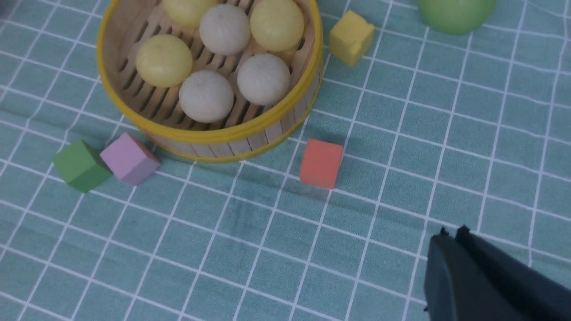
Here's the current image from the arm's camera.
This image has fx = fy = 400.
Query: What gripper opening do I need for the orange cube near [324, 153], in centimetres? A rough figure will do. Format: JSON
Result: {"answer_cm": 4}
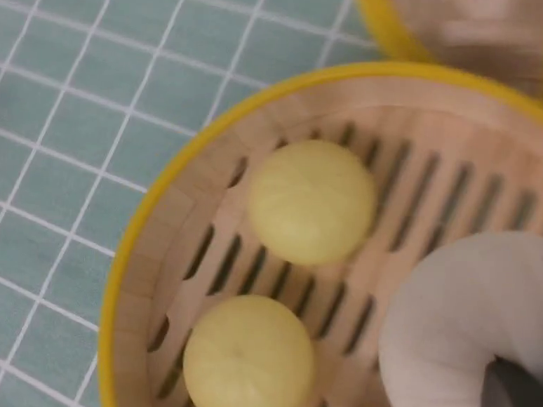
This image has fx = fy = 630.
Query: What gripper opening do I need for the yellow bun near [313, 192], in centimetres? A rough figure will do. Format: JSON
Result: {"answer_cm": 5}
